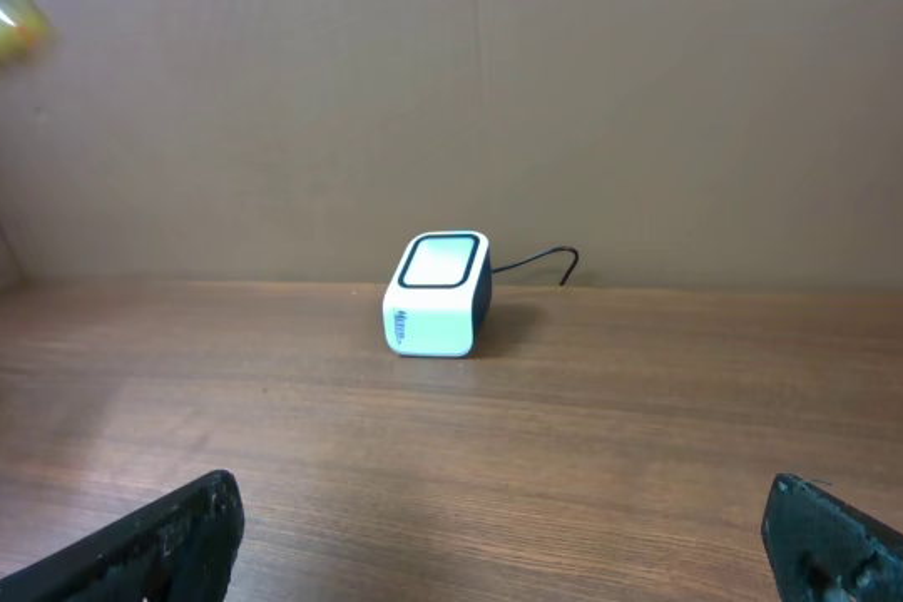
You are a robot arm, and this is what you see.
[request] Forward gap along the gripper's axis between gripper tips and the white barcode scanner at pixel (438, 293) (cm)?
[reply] Roughly 39.4 centimetres.
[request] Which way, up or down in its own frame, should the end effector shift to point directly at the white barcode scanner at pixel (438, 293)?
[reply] It's down.
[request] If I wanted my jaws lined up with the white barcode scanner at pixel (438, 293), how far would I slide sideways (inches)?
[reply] Should be 2.5 inches to the left.
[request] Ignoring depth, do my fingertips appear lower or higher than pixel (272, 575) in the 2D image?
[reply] In the 2D image, the fingertips appear higher than pixel (272, 575).
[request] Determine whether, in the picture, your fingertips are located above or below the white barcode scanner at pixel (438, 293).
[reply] The fingertips appear below the white barcode scanner at pixel (438, 293) in the picture.
